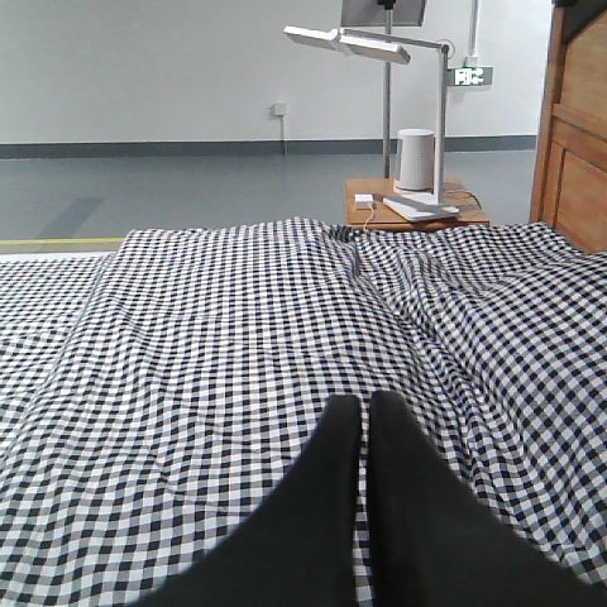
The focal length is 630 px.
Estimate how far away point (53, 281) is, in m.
1.352
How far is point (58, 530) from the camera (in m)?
0.593
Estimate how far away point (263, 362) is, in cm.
86.6
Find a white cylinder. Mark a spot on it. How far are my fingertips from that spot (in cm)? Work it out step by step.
Where the fingertips would meet: at (363, 440), depth ≈ 12.0 cm
White cylinder: at (415, 142), depth ≈ 192.4 cm
Forward = object depth − fingertip depth = 192.4 − 12.0 = 180.4 cm
Right of the fingertips ≈ 16.1 cm
Down from the fingertips ≈ -46.6 cm
Straight-line distance = √(forward² + right² + down²) = √(180.4² + 16.1² + (-46.6)²) = 187.0 cm
